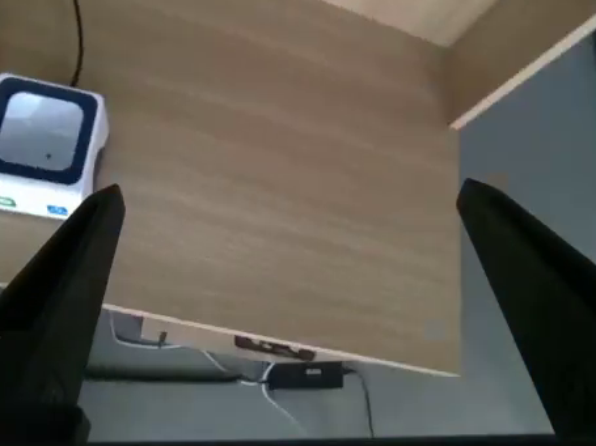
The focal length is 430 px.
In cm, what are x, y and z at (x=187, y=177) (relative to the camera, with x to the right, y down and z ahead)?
(-12.2, -5.1, 46.1)

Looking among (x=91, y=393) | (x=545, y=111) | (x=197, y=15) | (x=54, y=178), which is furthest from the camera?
(x=545, y=111)

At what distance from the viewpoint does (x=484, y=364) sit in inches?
55.32

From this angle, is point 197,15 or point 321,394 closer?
point 197,15

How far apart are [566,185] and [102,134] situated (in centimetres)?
179.1

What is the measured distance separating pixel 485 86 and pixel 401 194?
0.184 metres

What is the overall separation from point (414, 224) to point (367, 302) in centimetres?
12.5

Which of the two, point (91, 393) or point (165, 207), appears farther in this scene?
point (91, 393)

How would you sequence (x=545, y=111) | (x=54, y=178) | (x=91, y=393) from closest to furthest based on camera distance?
(x=54, y=178)
(x=91, y=393)
(x=545, y=111)

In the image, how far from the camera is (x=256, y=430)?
1.105 metres

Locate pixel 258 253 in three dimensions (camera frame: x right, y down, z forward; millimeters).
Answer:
(-44, 33, 466)

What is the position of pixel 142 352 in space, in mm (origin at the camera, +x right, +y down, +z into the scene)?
(-395, 329, 1049)

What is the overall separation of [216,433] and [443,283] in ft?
2.620

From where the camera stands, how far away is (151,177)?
1.463 ft

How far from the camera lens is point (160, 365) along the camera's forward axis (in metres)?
1.058

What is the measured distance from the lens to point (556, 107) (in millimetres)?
1810

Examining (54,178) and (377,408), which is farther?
(377,408)

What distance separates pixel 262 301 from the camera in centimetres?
45.1

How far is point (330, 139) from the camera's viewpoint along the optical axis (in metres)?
0.542

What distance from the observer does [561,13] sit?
49.4 centimetres

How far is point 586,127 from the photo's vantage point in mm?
1836

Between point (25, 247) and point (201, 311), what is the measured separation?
18.0cm

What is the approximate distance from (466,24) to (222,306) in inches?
19.71
